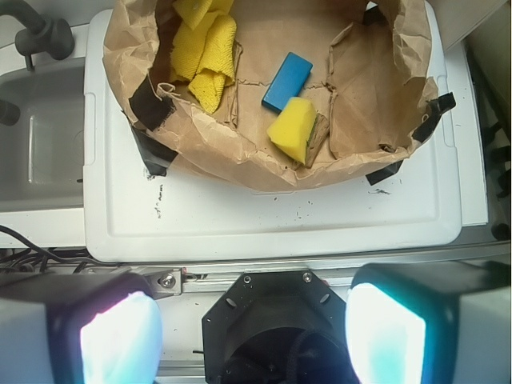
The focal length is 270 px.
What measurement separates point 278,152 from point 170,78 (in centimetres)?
13.9

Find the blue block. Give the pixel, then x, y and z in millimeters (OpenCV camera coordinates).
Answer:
(286, 81), at (45, -119, 271)

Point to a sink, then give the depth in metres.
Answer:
[40, 144], 0.327 metres

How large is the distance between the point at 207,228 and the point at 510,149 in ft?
1.200

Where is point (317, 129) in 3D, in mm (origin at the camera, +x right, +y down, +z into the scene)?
(77, -69, 270)

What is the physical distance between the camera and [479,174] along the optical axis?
278 mm

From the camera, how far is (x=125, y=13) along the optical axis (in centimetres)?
18.0

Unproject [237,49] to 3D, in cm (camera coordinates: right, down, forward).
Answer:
(-0.6, -15.9, 28.3)

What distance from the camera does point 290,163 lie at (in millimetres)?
274

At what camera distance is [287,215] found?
27.9 cm

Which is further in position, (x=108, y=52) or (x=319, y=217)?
(x=319, y=217)

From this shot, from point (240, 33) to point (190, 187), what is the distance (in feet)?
0.589

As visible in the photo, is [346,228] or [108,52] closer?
[108,52]

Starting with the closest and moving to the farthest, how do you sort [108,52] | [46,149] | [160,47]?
[108,52] → [160,47] → [46,149]

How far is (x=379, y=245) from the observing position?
0.899ft

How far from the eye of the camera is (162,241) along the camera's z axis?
0.280m

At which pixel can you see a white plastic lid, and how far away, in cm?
(279,215), 27.9 cm

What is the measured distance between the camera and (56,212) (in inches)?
11.67

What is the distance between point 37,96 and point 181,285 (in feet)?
1.016

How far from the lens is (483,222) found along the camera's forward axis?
0.901 ft
